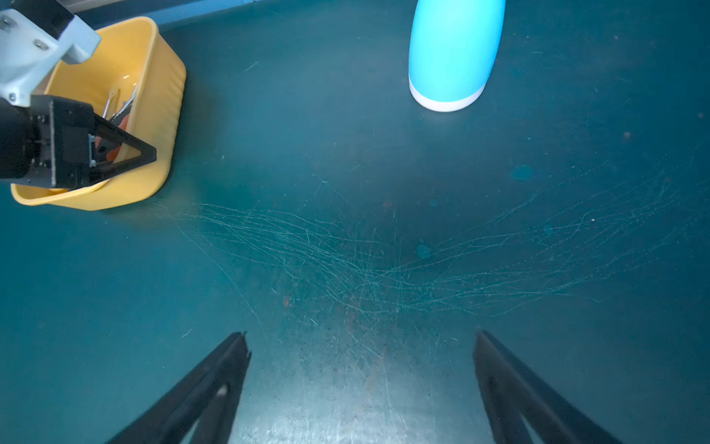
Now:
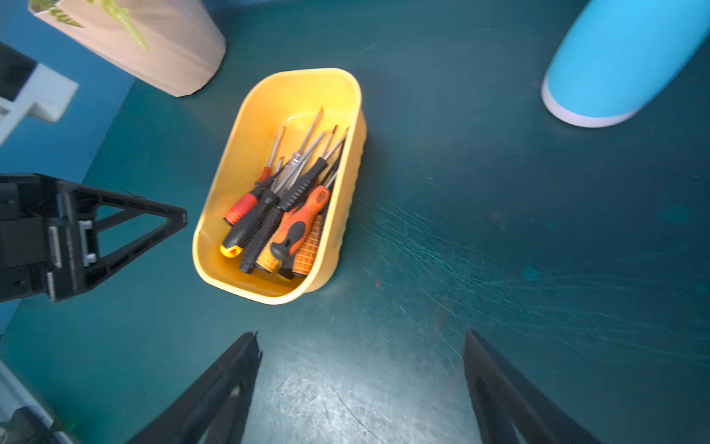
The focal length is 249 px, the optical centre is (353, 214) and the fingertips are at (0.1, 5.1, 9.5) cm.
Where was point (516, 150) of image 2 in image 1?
[397, 141]
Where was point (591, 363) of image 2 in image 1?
[483, 321]
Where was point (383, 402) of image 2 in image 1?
[305, 430]
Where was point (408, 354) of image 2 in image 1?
[324, 367]
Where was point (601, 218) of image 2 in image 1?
[470, 188]
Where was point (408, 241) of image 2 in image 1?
[312, 249]
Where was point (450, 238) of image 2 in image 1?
[350, 236]
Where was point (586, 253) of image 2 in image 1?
[464, 221]
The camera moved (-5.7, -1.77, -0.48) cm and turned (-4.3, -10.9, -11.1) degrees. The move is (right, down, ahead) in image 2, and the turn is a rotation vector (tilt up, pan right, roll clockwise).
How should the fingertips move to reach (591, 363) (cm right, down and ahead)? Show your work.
Match in image 1: (483, 321)
Lens distortion: small
With the camera's turn undone = (483, 321) rotated by (4.3, 10.9, 11.1) degrees = (520, 340)
Disparity in x = 520 − 591 = -71 px
Pixels from centre = 520 − 353 = 167 px
Depth = (focal length × move right − pixels from centre × move ahead) ÷ disparity = (249 × (-5.7) − 167 × (-0.48)) ÷ (-71) = (-1419.3 − (-80.16)) ÷ (-71) = -1339.14 ÷ (-71) = 18.9 cm
Right of the camera ≈ 18.1 cm
Down from the camera ≈ 10.6 cm
Offset = (right, down, depth) − fingertips = (18.1, 10.6, 18.9) − (0.1, 5.1, 9.5) = (18.0, 5.5, 9.4) cm
Between the fingers? no
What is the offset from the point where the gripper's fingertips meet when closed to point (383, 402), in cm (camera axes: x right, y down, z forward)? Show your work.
Match in image 1: (305, 430)
Lens distortion: small
With the camera's turn undone = (305, 430) rotated by (4.3, 10.9, 11.1) degrees = (319, 386)
Disparity in x = 319 − 383 = -64 px
Pixels from centre = 319 − 353 = -34 px
Depth = (focal length × move right − pixels from centre × move ahead) ÷ disparity = (249 × (-5.7) − (-34) × (-0.48)) ÷ (-64) = (-1419.3 − 16.32) ÷ (-64) = -1435.62 ÷ (-64) = 22.4 cm
Right of the camera ≈ 2.7 cm
Down from the camera ≈ 15.8 cm
Offset = (right, down, depth) − fingertips = (2.7, 15.8, 22.4) − (0.1, 5.1, 9.5) = (2.6, 10.7, 12.9) cm
Between the fingers? no
